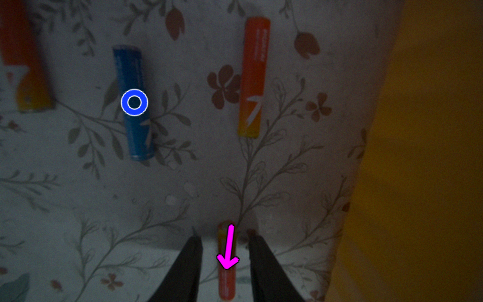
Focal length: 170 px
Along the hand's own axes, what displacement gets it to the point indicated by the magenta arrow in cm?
0.2cm to the left, 0.5cm down, 0.8cm back.
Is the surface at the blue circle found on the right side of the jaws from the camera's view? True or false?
False.
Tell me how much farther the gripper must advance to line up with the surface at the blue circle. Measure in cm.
About 1.2cm.
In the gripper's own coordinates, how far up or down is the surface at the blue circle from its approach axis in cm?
7.2cm up.
